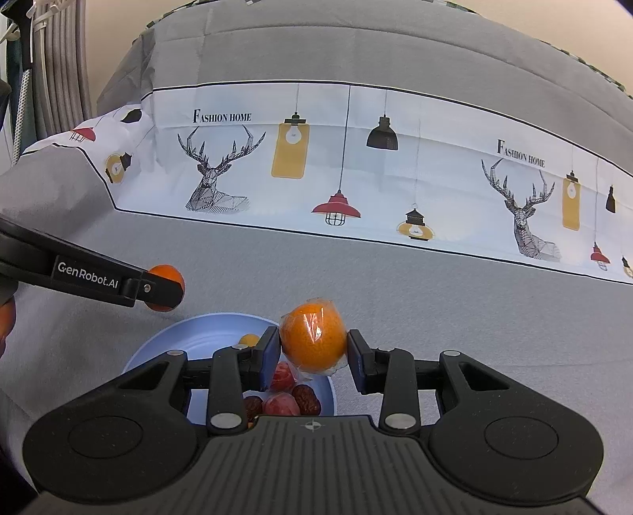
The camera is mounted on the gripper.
> depth from camera for the spot at (65, 308)
0.305 meters
> what depth is the spot at (213, 390) at
0.070 meters
> From where this photo was taken, how far away is the spot at (346, 86)?
0.486 meters
